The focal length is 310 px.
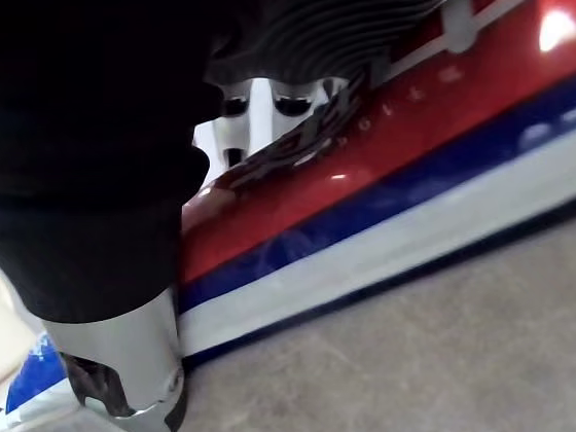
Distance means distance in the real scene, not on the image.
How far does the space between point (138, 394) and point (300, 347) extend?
4.1cm

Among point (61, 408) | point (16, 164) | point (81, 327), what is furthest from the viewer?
point (61, 408)

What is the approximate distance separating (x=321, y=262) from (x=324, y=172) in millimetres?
21

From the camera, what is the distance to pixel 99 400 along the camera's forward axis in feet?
0.243

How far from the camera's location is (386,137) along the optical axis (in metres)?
0.064

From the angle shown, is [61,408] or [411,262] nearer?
[411,262]

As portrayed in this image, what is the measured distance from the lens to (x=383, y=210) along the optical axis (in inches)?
2.54

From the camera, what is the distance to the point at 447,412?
0.192 feet

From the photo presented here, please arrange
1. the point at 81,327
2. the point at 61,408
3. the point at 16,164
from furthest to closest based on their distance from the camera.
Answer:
the point at 61,408 → the point at 81,327 → the point at 16,164

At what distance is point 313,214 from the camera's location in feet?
0.234

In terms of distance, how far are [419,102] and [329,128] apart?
2.1 cm

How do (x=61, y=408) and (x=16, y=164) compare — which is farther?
(x=61, y=408)

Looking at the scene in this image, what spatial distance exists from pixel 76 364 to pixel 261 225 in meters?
0.053

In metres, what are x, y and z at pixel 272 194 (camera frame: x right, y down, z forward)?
(-0.004, -0.005, 0.076)

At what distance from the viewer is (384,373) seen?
0.211 ft

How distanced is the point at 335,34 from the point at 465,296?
0.058 metres

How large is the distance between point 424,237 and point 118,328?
6.5cm

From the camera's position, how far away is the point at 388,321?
64 millimetres

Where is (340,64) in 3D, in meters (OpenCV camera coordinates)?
(0.012, -0.034, 0.071)

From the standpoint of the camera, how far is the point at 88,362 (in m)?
0.069

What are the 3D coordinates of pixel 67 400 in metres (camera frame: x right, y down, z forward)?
(-0.070, 0.059, 0.097)

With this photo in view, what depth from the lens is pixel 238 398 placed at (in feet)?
0.258
